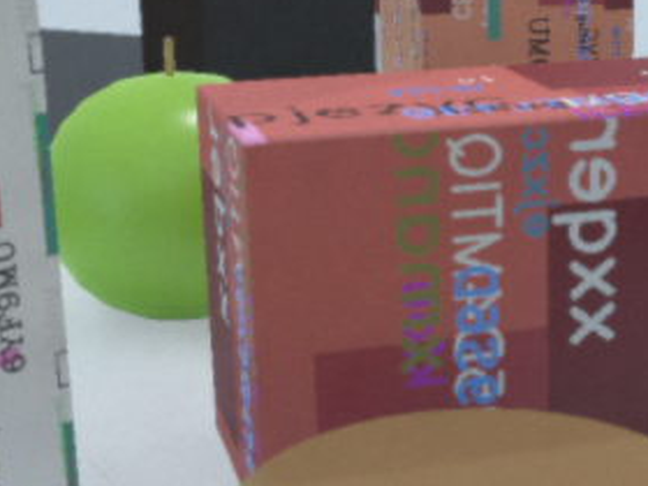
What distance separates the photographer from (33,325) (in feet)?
1.01

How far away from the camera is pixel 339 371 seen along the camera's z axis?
31.3 cm

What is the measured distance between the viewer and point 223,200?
0.33 meters

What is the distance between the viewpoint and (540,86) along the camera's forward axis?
343mm

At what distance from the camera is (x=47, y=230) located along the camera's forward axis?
30.7 cm

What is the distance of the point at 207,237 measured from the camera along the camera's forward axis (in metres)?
0.36

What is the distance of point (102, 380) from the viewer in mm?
418

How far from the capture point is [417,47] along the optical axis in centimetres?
43.5
